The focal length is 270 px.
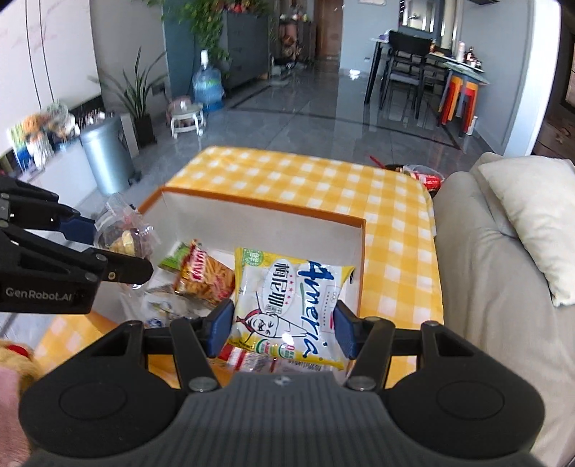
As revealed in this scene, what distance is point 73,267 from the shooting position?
0.309 feet

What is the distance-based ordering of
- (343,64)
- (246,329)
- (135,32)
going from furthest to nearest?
(343,64)
(135,32)
(246,329)

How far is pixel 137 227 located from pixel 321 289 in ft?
0.400

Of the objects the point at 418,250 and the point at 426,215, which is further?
the point at 426,215

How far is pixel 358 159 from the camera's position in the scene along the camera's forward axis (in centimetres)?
156.6

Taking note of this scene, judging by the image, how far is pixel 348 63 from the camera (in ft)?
12.489

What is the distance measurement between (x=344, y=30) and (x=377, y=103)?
2116mm

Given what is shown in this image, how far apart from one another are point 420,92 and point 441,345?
3.014 meters

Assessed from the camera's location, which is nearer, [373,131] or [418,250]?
[418,250]

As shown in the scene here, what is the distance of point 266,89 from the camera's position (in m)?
2.812

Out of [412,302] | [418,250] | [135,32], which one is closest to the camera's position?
[412,302]

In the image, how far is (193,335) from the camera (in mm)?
81

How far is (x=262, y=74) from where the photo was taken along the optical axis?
3.167 m

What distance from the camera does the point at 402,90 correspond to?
3.104m

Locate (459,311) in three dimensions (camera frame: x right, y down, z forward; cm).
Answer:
(36.5, 16.2, 47.1)

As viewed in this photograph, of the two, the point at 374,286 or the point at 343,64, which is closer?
the point at 374,286

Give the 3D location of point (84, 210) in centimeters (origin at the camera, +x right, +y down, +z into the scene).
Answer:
(-109.8, -13.7, 116.0)

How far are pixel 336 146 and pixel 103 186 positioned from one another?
142.7 centimetres

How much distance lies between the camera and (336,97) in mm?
2616

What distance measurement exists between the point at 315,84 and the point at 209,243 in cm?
331.0

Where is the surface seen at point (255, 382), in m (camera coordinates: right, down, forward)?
(-0.007, 0.034, 0.056)

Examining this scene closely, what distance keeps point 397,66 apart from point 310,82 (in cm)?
117.5

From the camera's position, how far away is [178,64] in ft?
6.435
